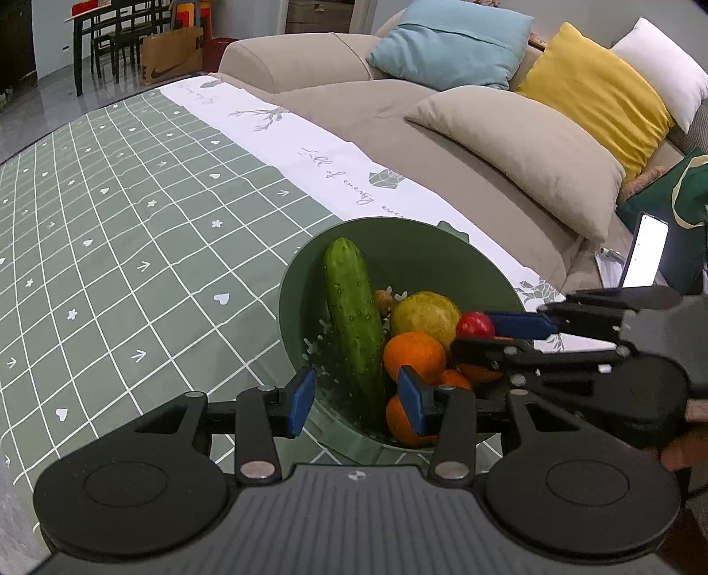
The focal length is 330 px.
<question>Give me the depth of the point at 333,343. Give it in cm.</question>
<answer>Around 28.4 centimetres.</answer>
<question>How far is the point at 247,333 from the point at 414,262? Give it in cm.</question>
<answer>I'd say 16.4 centimetres.</answer>
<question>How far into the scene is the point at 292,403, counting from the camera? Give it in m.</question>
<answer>About 0.100 metres.</answer>
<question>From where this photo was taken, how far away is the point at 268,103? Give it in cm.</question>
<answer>Estimated at 59.5 centimetres.</answer>
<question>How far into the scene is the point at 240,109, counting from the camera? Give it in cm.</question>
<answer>I'd say 54.7 centimetres.</answer>
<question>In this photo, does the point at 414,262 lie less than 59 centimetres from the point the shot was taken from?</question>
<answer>Yes</answer>
